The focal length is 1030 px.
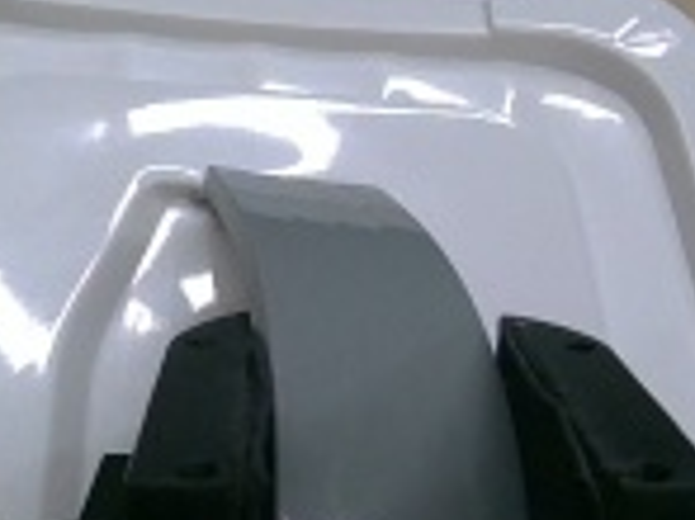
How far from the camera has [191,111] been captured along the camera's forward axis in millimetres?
168

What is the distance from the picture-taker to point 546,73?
0.18 m

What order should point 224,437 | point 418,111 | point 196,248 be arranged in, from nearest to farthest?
point 224,437
point 196,248
point 418,111

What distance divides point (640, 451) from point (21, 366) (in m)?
0.09

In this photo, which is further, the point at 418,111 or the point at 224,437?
the point at 418,111

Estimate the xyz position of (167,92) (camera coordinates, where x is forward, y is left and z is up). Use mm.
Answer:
(169, 29, 27)

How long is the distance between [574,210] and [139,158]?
6.9cm

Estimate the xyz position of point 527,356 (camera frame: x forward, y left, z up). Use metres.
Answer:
(0.096, -0.017, -0.009)

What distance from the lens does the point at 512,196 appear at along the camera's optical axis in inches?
6.59

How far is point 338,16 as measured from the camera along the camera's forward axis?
0.586ft

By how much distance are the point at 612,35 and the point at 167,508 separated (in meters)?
0.14

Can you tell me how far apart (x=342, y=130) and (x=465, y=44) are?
2.8cm

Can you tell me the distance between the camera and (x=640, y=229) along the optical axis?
16.7 cm

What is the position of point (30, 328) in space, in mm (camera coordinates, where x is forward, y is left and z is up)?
(138, 43, -9)

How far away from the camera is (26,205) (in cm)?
15.0

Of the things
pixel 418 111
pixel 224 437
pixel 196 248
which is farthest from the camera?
pixel 418 111

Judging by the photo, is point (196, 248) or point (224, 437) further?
point (196, 248)

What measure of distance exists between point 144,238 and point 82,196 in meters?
0.01

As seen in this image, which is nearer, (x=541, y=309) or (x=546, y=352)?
(x=546, y=352)

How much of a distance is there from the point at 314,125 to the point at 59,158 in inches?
1.63

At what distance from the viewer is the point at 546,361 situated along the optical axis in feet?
0.31

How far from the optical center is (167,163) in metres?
0.16

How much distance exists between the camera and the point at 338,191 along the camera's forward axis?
13.0cm
